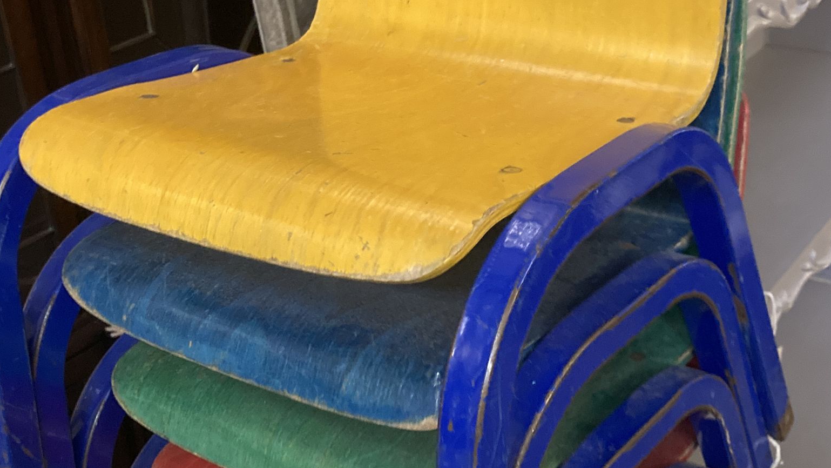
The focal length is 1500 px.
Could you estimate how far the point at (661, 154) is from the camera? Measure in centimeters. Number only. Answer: 75
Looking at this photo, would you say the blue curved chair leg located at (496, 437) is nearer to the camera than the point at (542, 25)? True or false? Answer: true
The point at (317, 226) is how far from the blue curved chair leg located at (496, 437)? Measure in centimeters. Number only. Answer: 14
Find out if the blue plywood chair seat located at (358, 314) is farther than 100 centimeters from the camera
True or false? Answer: false
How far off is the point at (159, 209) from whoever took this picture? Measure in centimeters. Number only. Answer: 76
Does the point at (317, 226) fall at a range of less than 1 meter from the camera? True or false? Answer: true
